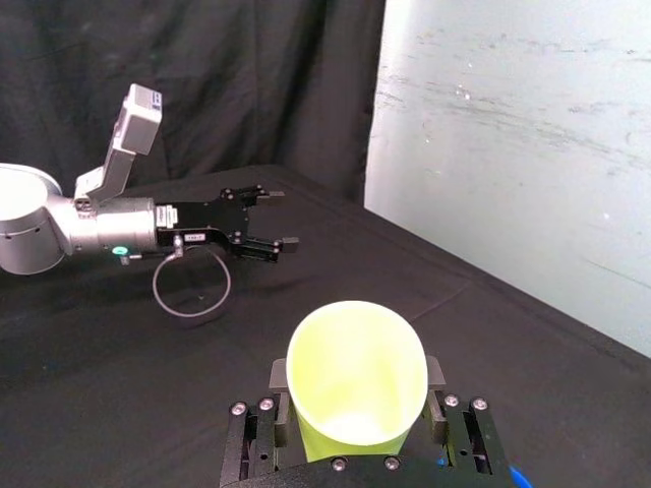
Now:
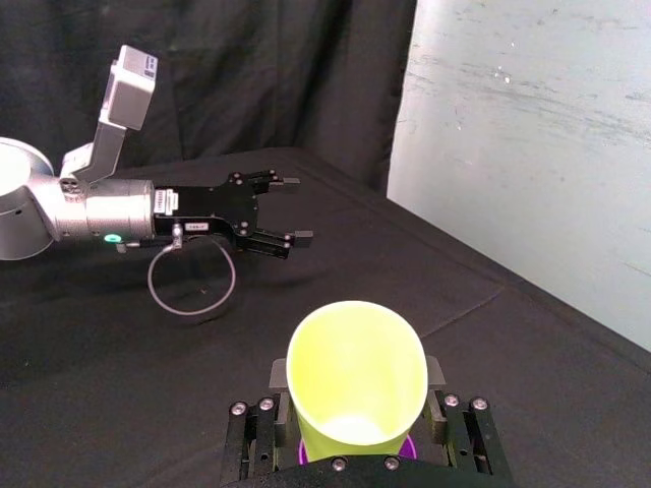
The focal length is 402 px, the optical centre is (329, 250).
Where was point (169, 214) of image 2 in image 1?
[170, 227]
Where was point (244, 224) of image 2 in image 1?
[238, 233]
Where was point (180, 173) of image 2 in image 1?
[169, 192]
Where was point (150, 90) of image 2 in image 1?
[157, 121]
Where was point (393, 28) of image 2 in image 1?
[362, 53]
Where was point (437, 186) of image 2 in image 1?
[411, 195]
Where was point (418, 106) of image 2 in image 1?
[389, 122]
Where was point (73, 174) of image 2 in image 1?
[87, 194]
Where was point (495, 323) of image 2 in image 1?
[463, 313]
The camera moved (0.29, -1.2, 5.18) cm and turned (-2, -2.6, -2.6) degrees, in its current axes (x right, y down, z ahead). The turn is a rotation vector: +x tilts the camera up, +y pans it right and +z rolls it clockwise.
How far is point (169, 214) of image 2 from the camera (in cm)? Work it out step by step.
Match in image 1: (170, 227)
Lens distortion: small
With the camera's turn undone = (170, 227) rotated by (2, 2.6, 2.6) degrees = (192, 207)
Shift in x = 192 − 169 = 23 px
Pixels from centre = 192 − 329 = -137 px
Depth = (focal length × move right − pixels from centre × move ahead) ÷ shift = (402 × 0.29 − (-137) × 5.18) ÷ 23 = (116.58 − (-709.66)) ÷ 23 = 826.24 ÷ 23 = 35.9 cm
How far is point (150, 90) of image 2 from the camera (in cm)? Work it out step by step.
Match in image 1: (157, 121)
Lens distortion: small
With the camera's turn undone = (157, 121) rotated by (2, 2.6, 2.6) degrees = (183, 101)
Shift in x = 183 − 150 = 33 px
Pixels from centre = 183 − 329 = -146 px
Depth = (focal length × move right − pixels from centre × move ahead) ÷ shift = (402 × 0.29 − (-146) × 5.18) ÷ 33 = (116.58 − (-756.28)) ÷ 33 = 872.86 ÷ 33 = 26.5 cm
